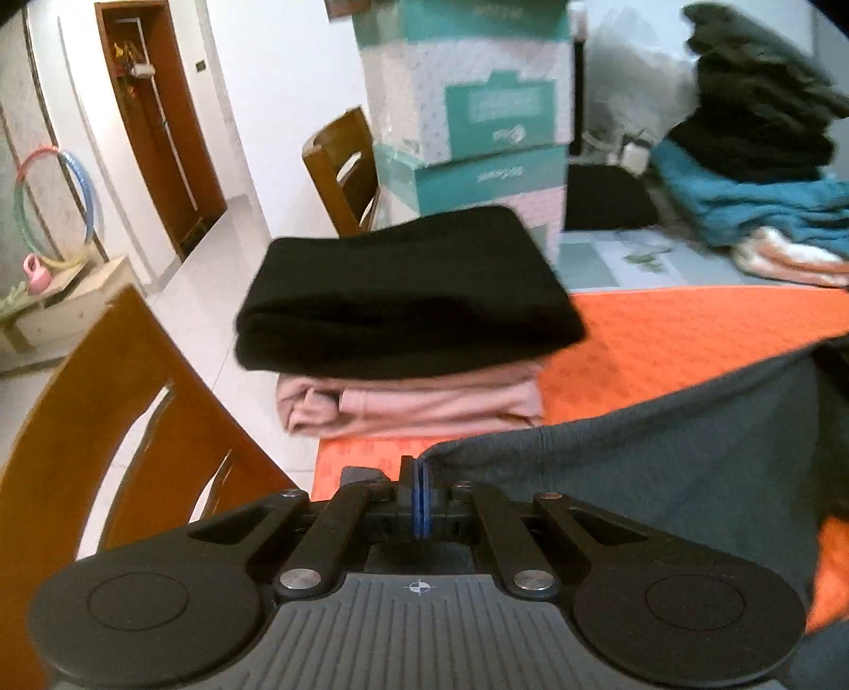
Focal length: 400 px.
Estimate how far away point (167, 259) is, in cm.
225.3
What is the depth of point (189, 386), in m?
0.359
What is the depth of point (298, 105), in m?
0.821
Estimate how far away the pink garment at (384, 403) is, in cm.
28.7
